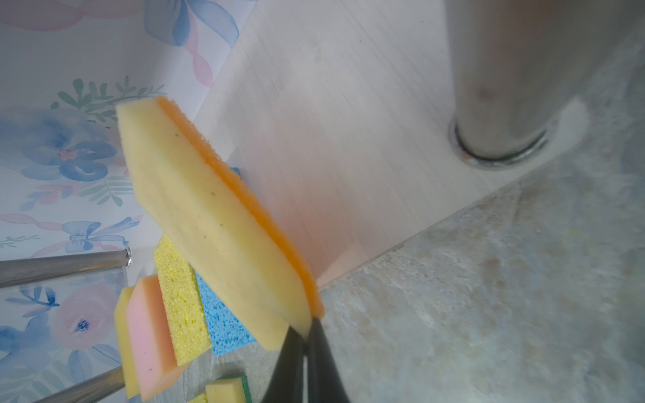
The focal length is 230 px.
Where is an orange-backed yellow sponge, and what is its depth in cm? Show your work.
Pixel: (193, 195)
Opposite edges: (118, 104), (307, 333)
Size in the image = √((307 − 118)² + (333 − 104)²) = 297 px
True size ≈ 11.0 cm
Depth = focal length × true size ÷ size in the image = 230 × 11.0 ÷ 297 = 8.5 cm
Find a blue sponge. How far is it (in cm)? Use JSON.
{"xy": [229, 334], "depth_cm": 16.8}
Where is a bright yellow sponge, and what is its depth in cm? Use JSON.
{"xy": [178, 281], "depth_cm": 22.3}
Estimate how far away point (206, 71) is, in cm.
35.0
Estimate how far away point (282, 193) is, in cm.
15.7
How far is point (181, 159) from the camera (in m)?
0.086
